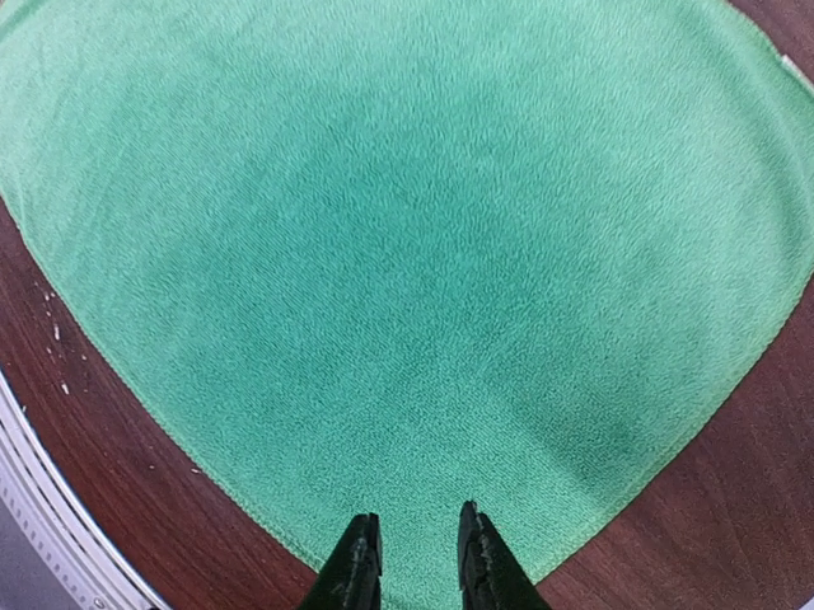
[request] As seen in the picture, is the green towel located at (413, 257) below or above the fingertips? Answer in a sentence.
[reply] The green towel located at (413, 257) appears above the fingertips in the picture.
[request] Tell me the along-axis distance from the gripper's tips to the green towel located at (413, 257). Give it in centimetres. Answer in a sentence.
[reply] To be level with the green towel located at (413, 257), the gripper must still advance 8.1 centimeters.
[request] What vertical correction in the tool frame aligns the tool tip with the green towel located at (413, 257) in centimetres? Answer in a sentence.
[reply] For the arm to point straight at the green towel located at (413, 257), its up/down shift in the gripper's own frame is 4.1 centimeters up.
